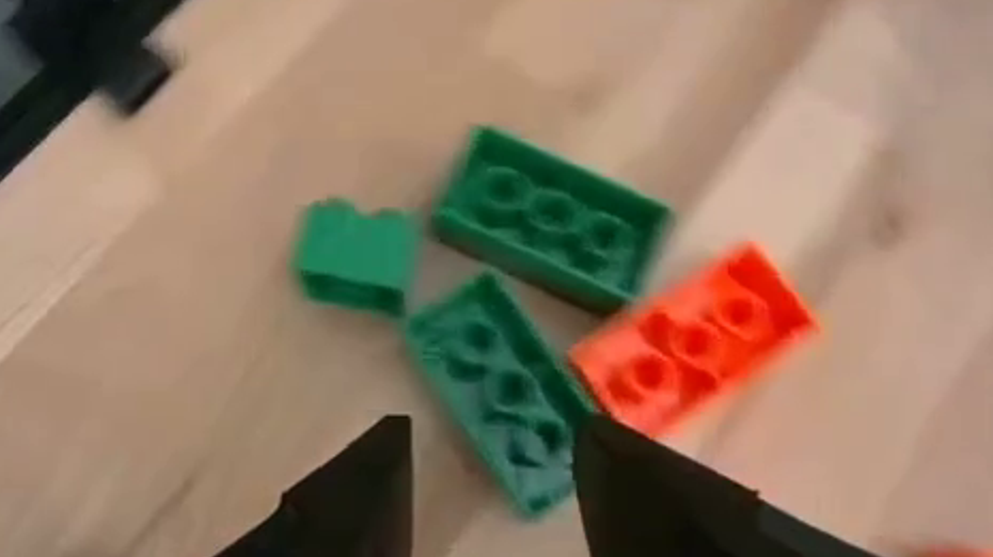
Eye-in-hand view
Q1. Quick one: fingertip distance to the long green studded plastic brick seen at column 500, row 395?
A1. Approximately 0.085 meters.

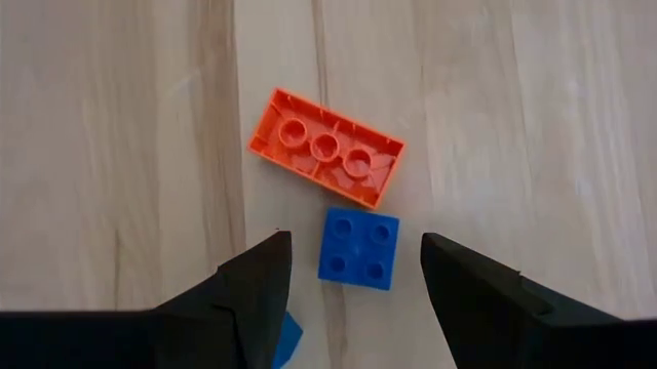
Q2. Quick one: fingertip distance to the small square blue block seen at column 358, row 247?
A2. Approximately 0.037 meters.

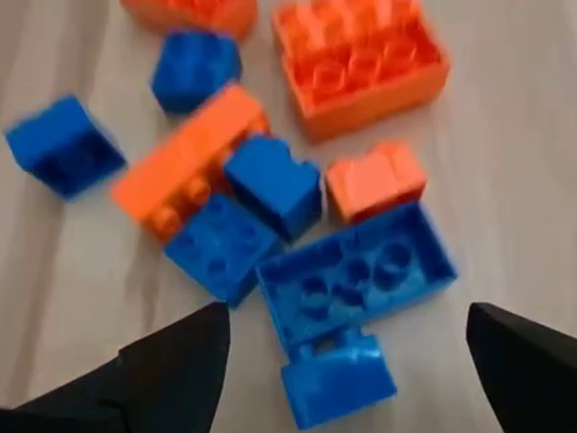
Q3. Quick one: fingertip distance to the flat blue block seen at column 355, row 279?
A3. Approximately 0.043 meters.

